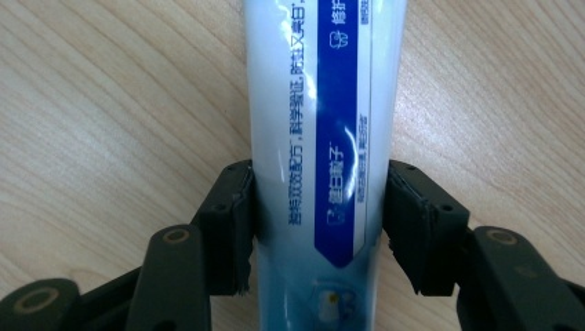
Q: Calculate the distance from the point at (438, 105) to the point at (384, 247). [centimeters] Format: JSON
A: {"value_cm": 5.4}
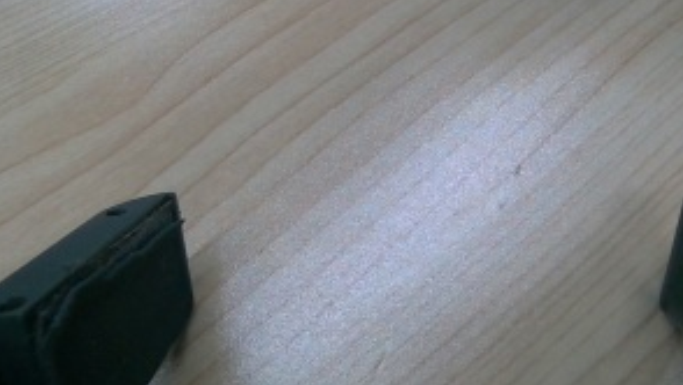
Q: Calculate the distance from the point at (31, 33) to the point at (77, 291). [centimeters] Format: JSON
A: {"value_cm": 9.7}
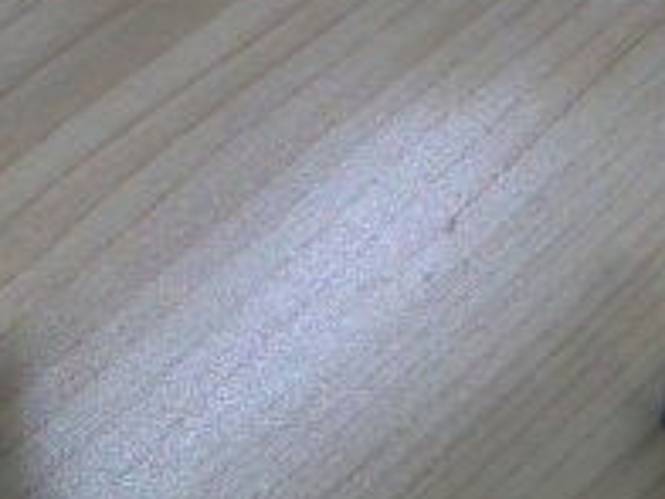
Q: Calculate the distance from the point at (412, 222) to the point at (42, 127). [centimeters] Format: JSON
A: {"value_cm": 5.9}
